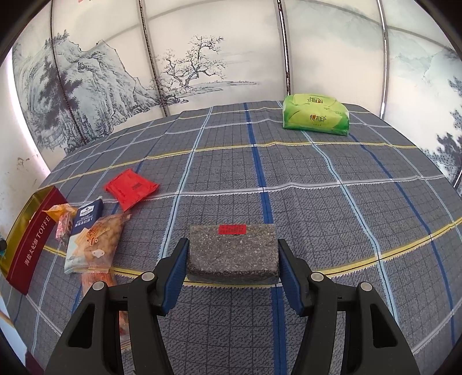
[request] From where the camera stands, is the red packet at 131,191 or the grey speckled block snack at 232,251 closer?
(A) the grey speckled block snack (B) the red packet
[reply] A
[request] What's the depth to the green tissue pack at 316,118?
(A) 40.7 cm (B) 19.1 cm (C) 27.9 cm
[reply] C
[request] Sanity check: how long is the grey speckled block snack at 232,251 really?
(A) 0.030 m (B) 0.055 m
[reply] B
